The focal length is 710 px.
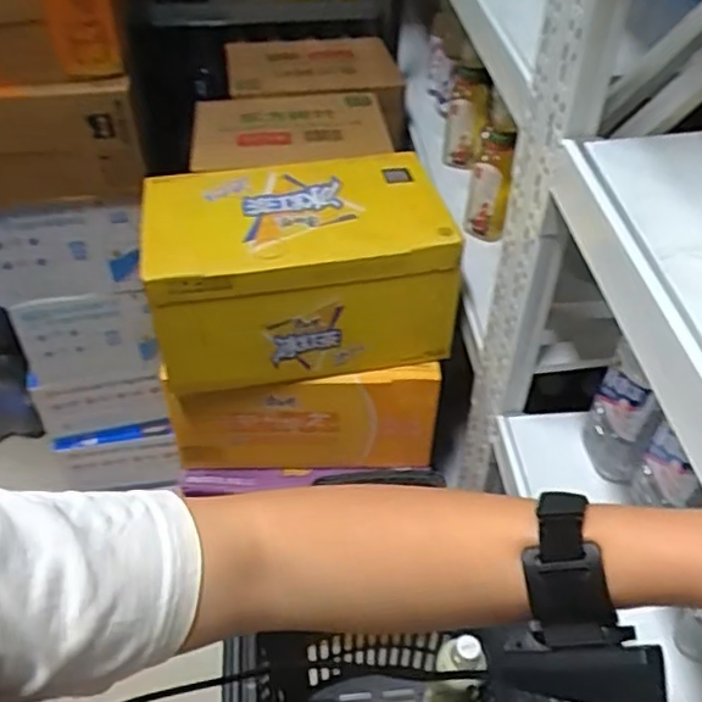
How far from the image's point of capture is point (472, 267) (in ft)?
3.80

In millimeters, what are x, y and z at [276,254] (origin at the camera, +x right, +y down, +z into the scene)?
(-92, -119, 876)

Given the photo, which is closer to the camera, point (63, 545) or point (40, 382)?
point (63, 545)

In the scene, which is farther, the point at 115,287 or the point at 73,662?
the point at 115,287

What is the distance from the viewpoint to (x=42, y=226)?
1305 millimetres

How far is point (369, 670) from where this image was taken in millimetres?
1082

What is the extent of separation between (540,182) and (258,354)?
44.6 centimetres

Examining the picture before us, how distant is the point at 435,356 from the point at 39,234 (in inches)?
30.83

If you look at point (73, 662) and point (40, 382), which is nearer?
point (73, 662)

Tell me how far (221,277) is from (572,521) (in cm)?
62.5

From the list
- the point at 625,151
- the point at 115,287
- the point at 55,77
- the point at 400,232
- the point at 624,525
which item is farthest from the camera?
the point at 115,287

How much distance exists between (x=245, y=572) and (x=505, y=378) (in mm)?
552

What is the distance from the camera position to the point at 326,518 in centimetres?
35.4

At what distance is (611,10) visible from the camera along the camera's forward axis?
0.54 meters

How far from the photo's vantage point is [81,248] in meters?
1.36

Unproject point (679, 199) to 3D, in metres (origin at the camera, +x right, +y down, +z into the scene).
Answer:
(0.248, -0.115, 0.539)

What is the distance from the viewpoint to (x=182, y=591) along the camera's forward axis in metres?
0.32

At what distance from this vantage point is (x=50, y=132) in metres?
1.17

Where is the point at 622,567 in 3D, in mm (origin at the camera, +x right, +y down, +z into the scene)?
(118, 94, 311)

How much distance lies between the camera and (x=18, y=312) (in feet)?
4.66

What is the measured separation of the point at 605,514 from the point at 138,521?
0.22 meters

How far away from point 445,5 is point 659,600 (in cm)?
132.1

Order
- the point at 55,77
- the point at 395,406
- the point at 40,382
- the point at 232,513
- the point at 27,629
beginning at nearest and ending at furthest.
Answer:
1. the point at 27,629
2. the point at 232,513
3. the point at 395,406
4. the point at 55,77
5. the point at 40,382
